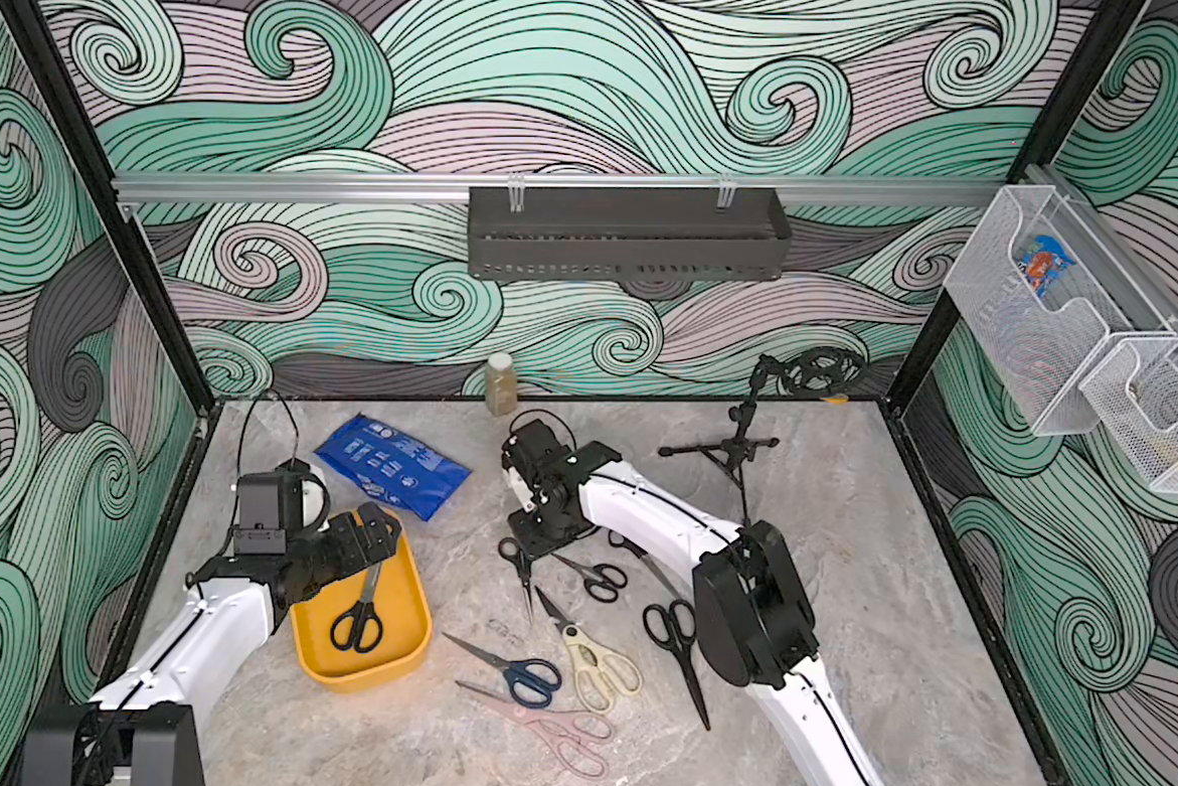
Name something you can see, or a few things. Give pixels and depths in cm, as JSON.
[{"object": "cream kitchen shears", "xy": [599, 671], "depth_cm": 92.0}, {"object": "black mini tripod", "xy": [735, 450], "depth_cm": 107.6}, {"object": "pink handled scissors", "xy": [575, 736], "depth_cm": 87.1}, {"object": "blue snack packet", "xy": [394, 468], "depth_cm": 110.6}, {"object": "blue handled scissors", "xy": [531, 681], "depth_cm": 91.1}, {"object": "small beige bottle", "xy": [503, 382], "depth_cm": 115.9}]
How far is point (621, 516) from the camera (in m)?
0.732
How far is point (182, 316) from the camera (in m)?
1.164
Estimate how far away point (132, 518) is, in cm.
106.6
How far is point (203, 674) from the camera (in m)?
0.513
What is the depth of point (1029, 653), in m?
0.968
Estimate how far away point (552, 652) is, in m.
0.945
